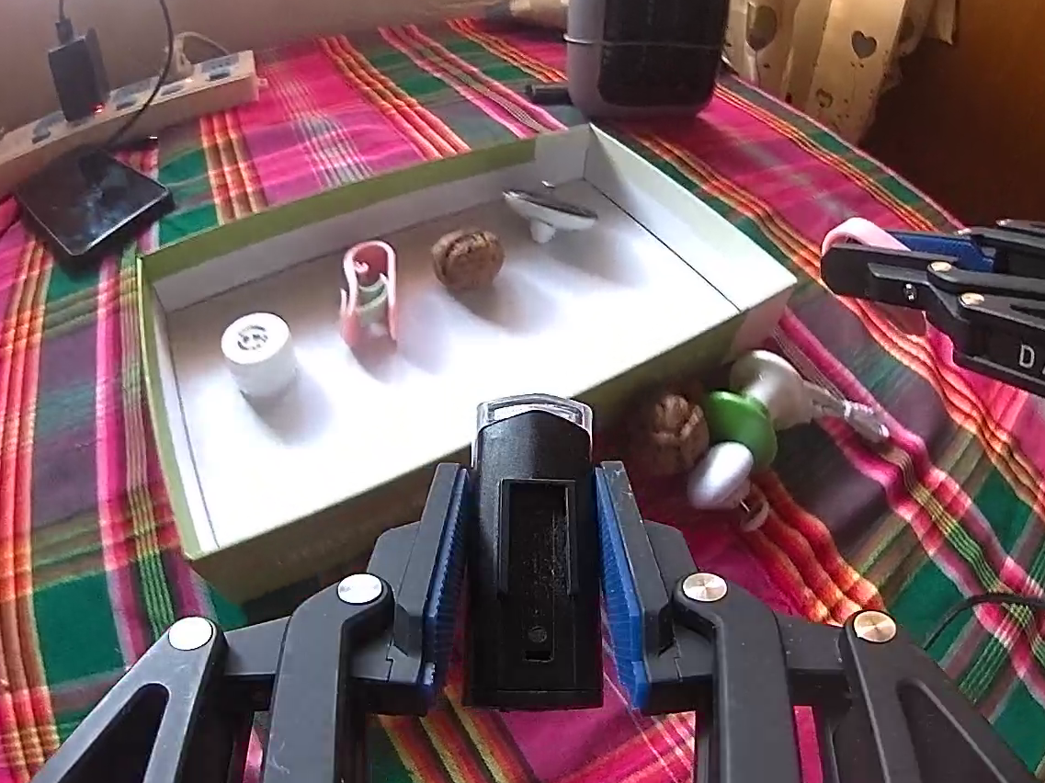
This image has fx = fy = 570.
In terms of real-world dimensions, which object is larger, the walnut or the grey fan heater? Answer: The grey fan heater.
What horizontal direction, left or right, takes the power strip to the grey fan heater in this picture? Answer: Right.
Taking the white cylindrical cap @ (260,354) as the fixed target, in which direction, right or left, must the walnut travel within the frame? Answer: Left.
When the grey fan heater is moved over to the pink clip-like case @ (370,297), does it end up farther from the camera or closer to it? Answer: Closer.
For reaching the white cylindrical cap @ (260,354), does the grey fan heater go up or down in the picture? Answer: Down.
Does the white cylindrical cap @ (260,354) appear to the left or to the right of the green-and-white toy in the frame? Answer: Left.
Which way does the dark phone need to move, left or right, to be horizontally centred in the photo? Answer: Right.
